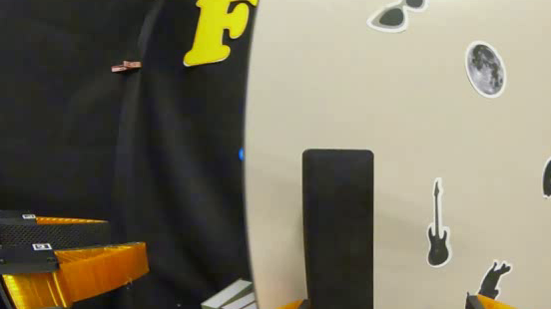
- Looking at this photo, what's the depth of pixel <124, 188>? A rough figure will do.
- ~92 cm.
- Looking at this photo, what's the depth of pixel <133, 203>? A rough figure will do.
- ~91 cm.
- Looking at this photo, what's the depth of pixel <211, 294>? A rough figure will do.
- ~80 cm.
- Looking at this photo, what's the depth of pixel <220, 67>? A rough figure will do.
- ~84 cm.
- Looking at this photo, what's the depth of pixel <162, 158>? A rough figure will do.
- ~88 cm.
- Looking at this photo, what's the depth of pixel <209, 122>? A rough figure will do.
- ~83 cm.
